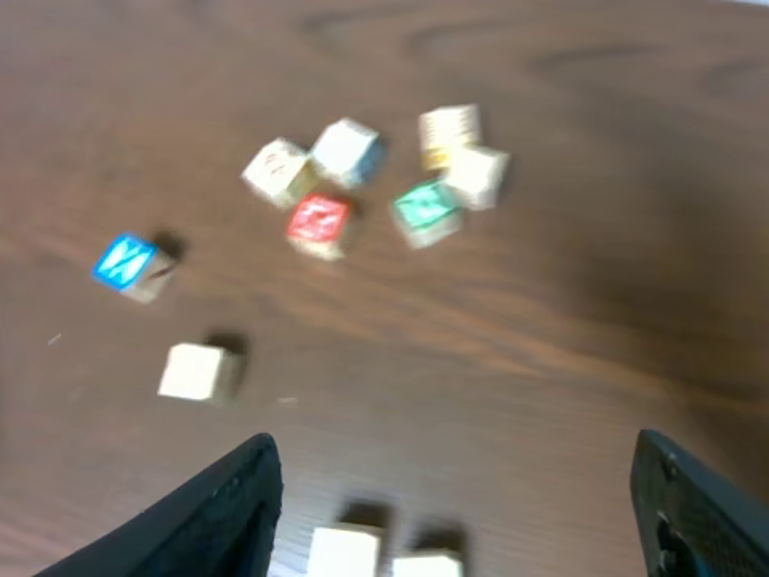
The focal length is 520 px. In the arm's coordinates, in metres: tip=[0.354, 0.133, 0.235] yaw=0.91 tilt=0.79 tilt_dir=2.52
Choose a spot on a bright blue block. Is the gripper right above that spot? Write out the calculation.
Bright blue block: at (128, 255)
Going straight down, the gripper lands at: (462, 481)
Offset right in the picture ≈ -0.221 m
Offset up in the picture ≈ 0.137 m
Picture right, in the arm's axes = (cos(yaw), sin(yaw)) = (cos(0.91), sin(0.91)) = (0.614, 0.790)
Picture up, in the arm's axes = (-sin(yaw), cos(yaw)) = (-0.790, 0.614)
Move = offset right × picture right + offset up × picture up = -0.221 × (0.614, 0.790) + 0.137 × (-0.790, 0.614) = (-0.244, -0.090) m
Goal = tip + move = (0.354, 0.133) + (-0.244, -0.090) = (0.110, 0.043) m
Length of the move = √((-0.244)² + (-0.090)²) = 0.260 m
Lined up (within 0.02 m)? 0.260 ≥ 0.02, so no
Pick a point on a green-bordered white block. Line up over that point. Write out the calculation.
Green-bordered white block: at (428, 215)
Going straight down, the gripper lands at: (462, 481)
Offset right in the picture ≈ -0.023 m
Offset up in the picture ≈ 0.166 m
Picture right, in the arm's axes = (cos(yaw), sin(yaw)) = (cos(0.91), sin(0.91)) = (0.614, 0.790)
Picture up, in the arm's axes = (-sin(yaw), cos(yaw)) = (-0.790, 0.614)
Move = offset right × picture right + offset up × picture up = -0.023 × (0.614, 0.790) + 0.166 × (-0.790, 0.614) = (-0.145, 0.084) m
Goal = tip + move = (0.354, 0.133) + (-0.145, 0.084) = (0.209, 0.217) m
Length of the move = √((-0.145)² + 0.084²) = 0.168 m
Lined up already (within 0.02 m)? 0.168 ≥ 0.02, so no
